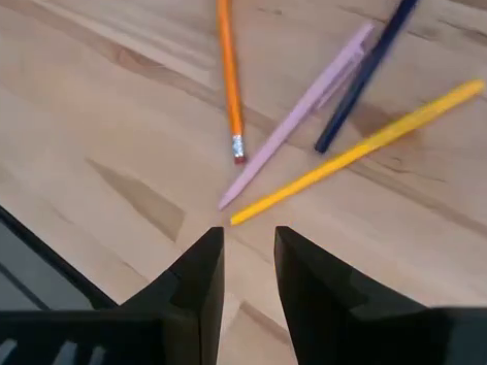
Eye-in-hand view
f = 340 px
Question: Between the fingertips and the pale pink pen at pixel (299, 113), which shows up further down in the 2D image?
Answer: The fingertips.

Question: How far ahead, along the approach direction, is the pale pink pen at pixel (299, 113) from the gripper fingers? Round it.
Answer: 0.10m.

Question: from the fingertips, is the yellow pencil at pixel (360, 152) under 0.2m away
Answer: Yes.

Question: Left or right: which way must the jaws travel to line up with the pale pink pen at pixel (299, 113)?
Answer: Right.

